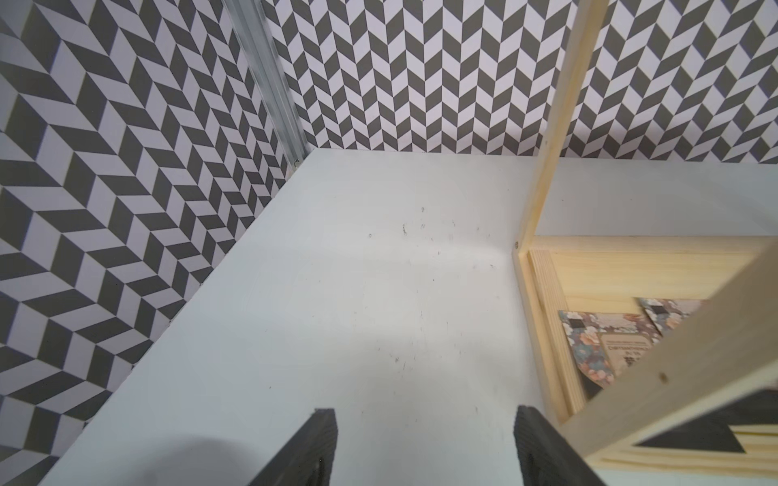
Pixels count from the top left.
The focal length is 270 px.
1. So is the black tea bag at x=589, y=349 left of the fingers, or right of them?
right
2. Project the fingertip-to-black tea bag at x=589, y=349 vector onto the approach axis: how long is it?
0.098 m
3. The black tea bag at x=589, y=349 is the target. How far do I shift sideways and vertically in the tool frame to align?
right by 0.138 m, down by 0.065 m
